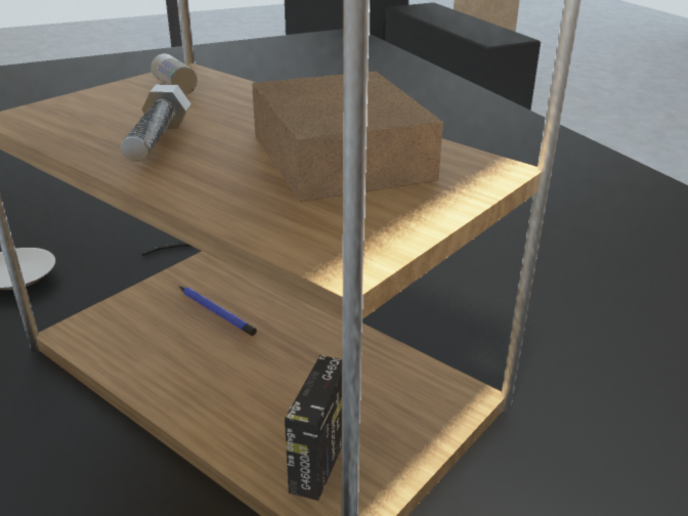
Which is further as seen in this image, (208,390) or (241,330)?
(241,330)

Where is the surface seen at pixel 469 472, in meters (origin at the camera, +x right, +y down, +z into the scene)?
(0.105, 0.180, 0.589)

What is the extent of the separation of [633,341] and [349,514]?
1.381 feet

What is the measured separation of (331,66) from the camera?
5.207ft

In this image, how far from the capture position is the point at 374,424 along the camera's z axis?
61.5 centimetres

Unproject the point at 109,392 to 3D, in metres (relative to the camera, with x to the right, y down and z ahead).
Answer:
(-0.213, 0.122, 0.654)

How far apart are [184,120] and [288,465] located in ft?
0.975

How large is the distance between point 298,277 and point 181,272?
450 mm

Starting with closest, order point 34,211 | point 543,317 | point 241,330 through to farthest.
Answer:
1. point 241,330
2. point 543,317
3. point 34,211

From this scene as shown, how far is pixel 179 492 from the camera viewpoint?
574 millimetres

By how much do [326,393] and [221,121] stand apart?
247mm

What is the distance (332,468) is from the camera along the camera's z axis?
57.0cm

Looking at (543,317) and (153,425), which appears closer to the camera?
(153,425)

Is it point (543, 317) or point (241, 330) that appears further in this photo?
point (543, 317)

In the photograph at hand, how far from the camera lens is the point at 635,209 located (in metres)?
1.002

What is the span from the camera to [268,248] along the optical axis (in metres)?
0.426

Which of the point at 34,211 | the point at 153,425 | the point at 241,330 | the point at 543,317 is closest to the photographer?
the point at 153,425

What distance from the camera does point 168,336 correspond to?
0.721m

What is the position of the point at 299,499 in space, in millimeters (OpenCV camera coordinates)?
(-34, 186, 547)

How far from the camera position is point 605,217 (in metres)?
0.980

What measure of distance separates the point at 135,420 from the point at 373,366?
0.725 feet

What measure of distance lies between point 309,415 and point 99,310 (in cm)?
34.4

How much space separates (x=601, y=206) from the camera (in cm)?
100.9
